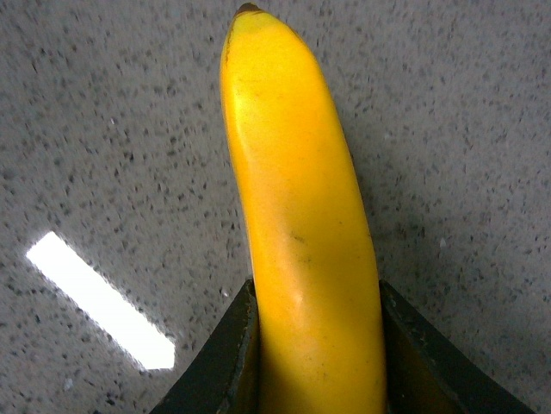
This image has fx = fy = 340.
| point x=366, y=337 distance from viewpoint | 8 centimeters. |
| distance point x=188, y=265 to point x=277, y=47 | 7 centimeters. |
| more remote of the banana seen at x=302, y=224 and point x=442, y=94 | Point x=442, y=94. |
